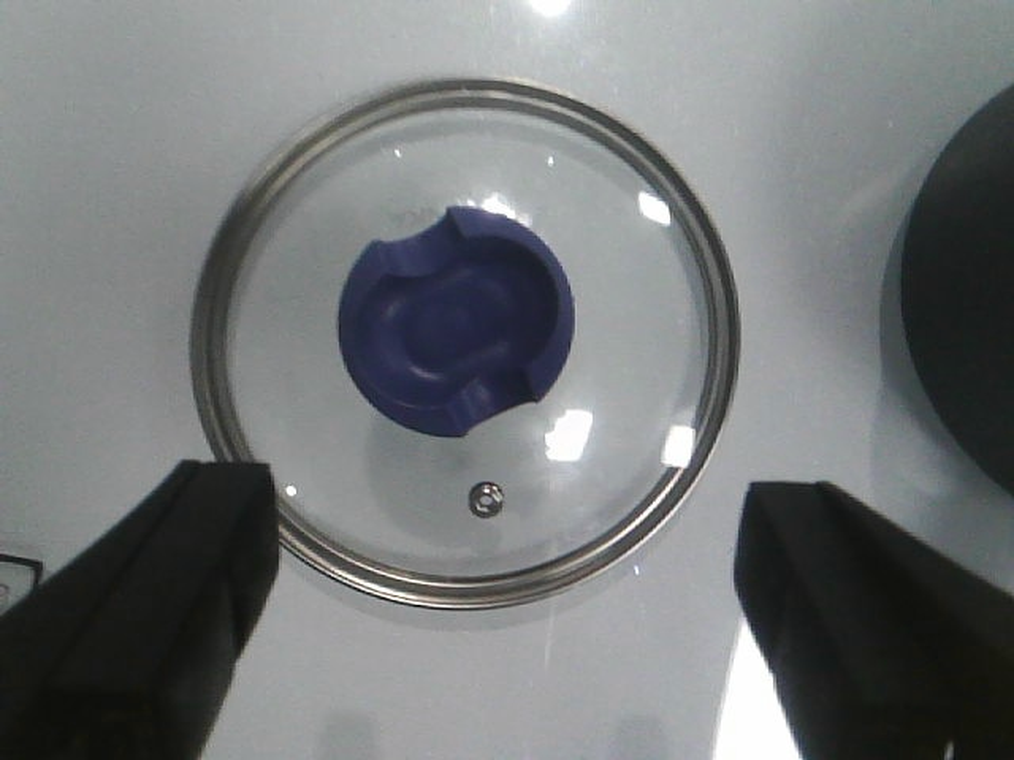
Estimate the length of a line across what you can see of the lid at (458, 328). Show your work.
Actual span ≈ 17.6 cm
Edges: (306, 130), (628, 551)
Span in pixels = √((628 − 306)² + (551 − 130)²) = 530 px
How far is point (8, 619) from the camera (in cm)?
7.3
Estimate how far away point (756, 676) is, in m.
0.251
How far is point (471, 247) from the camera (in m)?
0.205
